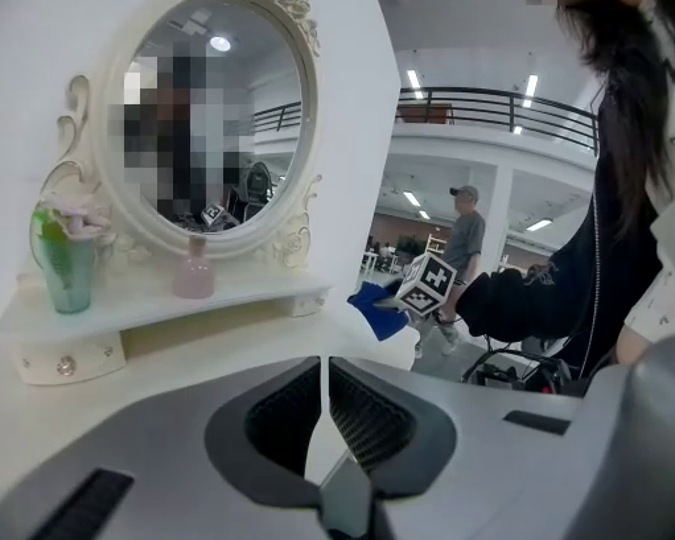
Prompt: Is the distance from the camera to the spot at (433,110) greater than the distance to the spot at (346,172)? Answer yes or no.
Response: Yes.

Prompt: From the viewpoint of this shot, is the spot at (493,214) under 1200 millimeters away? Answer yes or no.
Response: No.

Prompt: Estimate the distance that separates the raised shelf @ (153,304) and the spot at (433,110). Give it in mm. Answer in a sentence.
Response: The spot at (433,110) lies at a distance from the raised shelf @ (153,304) of about 3942 millimeters.

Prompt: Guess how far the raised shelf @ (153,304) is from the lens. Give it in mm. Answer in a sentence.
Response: The camera sees the raised shelf @ (153,304) at a depth of 242 millimeters.

